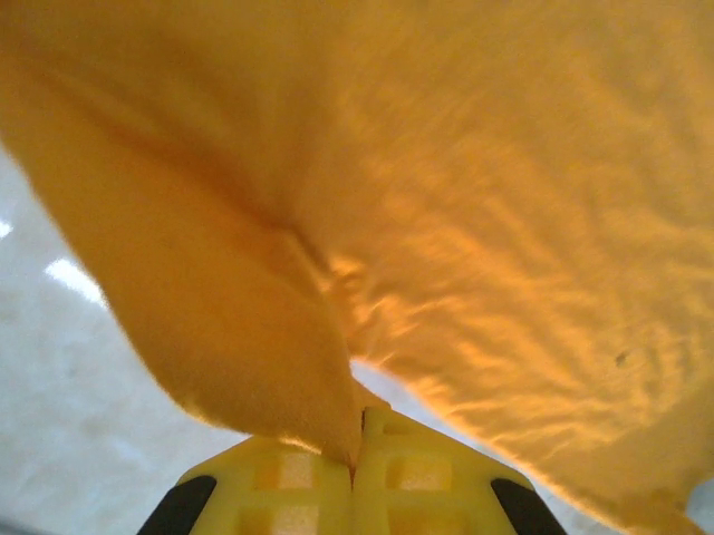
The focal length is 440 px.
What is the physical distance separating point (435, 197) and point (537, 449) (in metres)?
0.209

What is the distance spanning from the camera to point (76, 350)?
0.176 m

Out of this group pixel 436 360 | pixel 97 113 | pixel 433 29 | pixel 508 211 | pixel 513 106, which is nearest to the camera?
pixel 97 113

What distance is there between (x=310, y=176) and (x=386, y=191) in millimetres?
34

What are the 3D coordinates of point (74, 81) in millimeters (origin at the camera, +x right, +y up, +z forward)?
(-92, 63, 145)

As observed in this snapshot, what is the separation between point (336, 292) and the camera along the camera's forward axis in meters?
0.202

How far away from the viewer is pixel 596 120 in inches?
8.50

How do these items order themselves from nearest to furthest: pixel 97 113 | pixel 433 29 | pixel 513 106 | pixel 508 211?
1. pixel 97 113
2. pixel 433 29
3. pixel 513 106
4. pixel 508 211

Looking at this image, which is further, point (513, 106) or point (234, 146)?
point (513, 106)

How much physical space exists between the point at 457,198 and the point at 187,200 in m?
0.119

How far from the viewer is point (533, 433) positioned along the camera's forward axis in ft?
0.971

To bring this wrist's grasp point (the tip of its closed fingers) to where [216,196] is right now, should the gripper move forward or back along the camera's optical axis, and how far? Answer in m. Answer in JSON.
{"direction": "forward", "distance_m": 0.075}

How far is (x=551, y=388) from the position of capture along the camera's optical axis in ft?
0.932

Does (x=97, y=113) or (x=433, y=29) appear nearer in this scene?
(x=97, y=113)

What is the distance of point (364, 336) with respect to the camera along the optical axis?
21.7cm

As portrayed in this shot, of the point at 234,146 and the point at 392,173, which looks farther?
the point at 392,173

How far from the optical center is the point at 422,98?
0.179 meters

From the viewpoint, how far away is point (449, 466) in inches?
2.69

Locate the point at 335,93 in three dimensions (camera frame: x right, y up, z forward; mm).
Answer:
(-5, 68, 167)

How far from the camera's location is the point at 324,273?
196 millimetres

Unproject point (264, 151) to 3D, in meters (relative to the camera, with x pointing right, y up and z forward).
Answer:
(-0.033, 0.046, 0.169)

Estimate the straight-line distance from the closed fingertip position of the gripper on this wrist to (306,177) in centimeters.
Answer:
11.3

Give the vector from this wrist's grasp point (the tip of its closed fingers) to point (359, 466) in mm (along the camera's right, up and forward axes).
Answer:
(1, 4, -27)

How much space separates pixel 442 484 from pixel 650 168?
24.6 centimetres

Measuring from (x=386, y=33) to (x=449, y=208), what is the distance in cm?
8.0

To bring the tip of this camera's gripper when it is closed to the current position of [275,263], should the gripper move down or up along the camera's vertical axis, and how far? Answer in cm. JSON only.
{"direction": "up", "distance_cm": 3.7}
